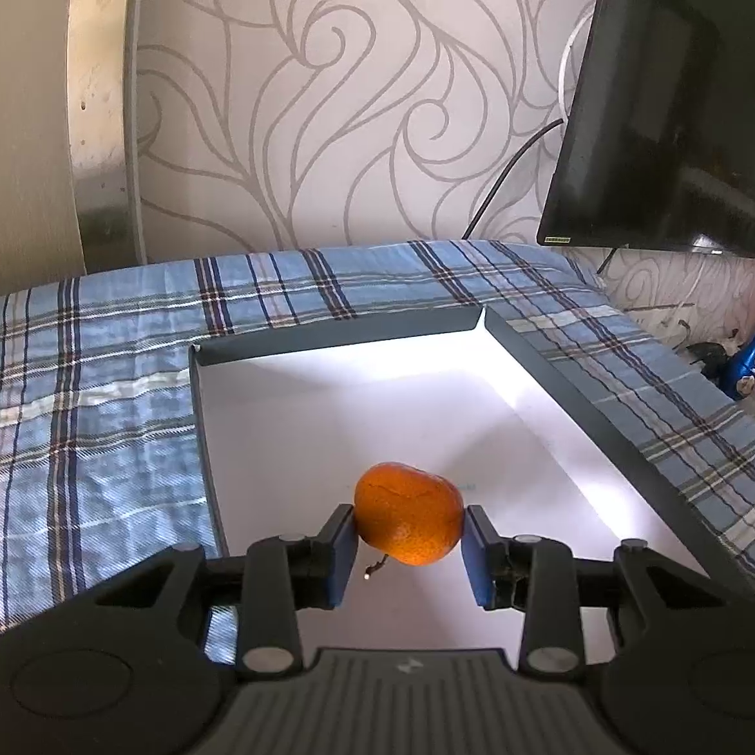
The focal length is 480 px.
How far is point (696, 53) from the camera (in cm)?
42.1
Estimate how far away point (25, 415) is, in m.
0.212
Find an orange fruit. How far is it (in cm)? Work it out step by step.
Position in the image: (407, 510)
Endpoints: (392, 557), (421, 471)
Span in the image = √((421 − 392)² + (557 − 471)²) = 91 px
Real span ≈ 2.7 cm
Distance = focal length × real span / span in the image = 480 × 2.7 / 91 = 14.2 cm
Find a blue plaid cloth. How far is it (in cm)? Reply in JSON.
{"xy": [49, 455], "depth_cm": 19.6}
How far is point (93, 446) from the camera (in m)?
0.208
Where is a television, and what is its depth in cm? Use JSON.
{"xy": [708, 109], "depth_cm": 49.7}
